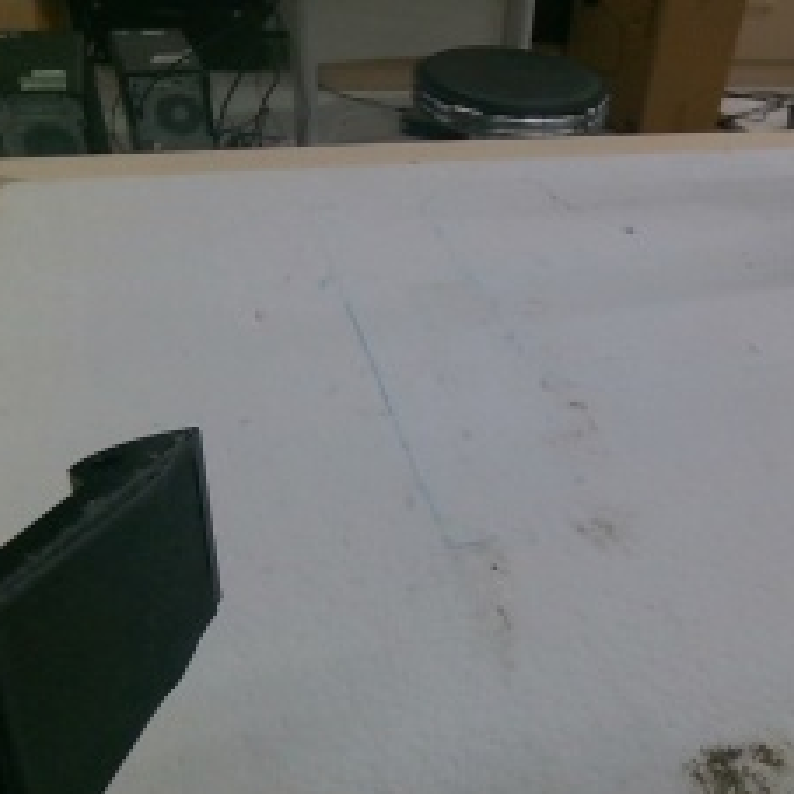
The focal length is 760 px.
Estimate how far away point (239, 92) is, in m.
2.140
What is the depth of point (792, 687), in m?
0.177
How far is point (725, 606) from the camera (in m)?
0.194
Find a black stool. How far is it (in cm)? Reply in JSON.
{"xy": [491, 92], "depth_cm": 112.5}
